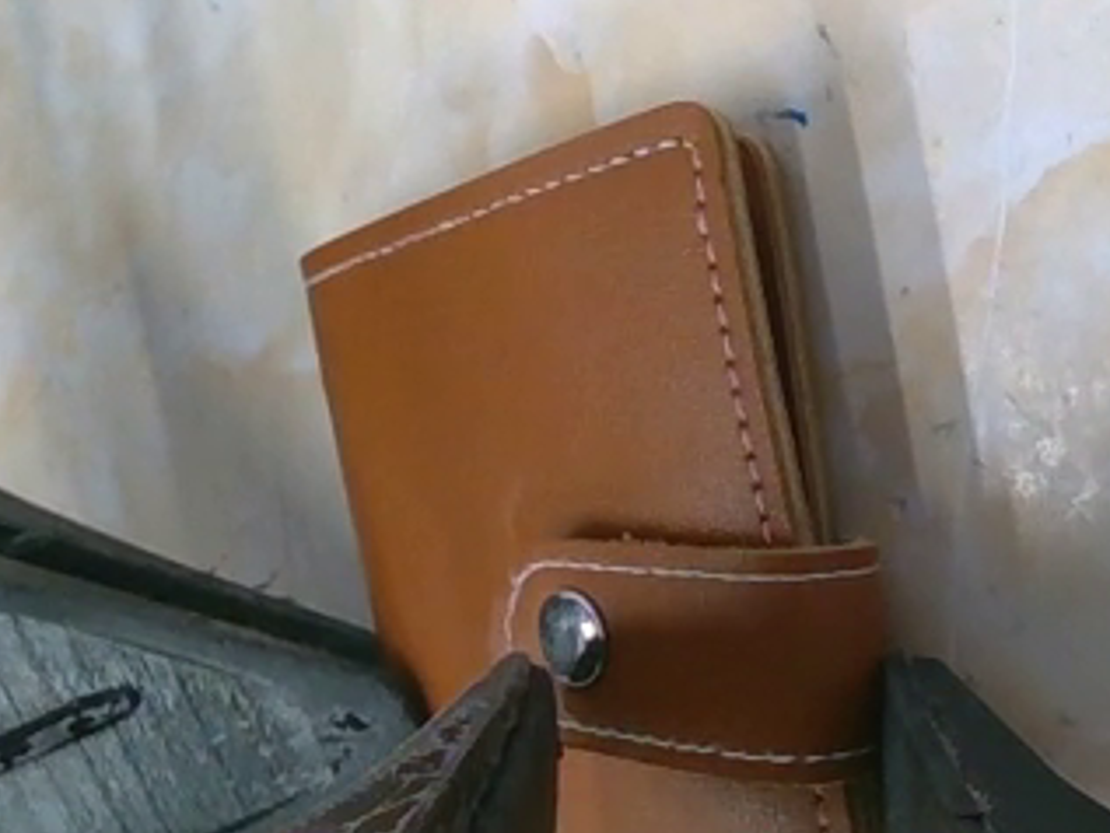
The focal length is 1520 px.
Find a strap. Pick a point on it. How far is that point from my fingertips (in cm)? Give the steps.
Where the fingertips would meet: at (723, 685), depth ≈ 14.9 cm
Strap: at (726, 694), depth ≈ 14.6 cm
Ahead = object depth - fingertip depth = 14.6 - 14.9 = -0.3 cm
Right of the fingertips ≈ 0.0 cm
Down from the fingertips ≈ 0.1 cm
Total distance = √(ahead² + right² + down²) = √((-0.3)² + 0.0² + 0.1²) = 0.3 cm
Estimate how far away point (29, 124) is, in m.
0.264
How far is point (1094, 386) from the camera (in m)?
0.135
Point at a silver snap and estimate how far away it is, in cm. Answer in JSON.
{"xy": [572, 631], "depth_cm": 15.4}
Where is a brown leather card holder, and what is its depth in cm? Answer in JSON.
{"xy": [562, 351], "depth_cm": 15.8}
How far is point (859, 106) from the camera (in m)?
0.148
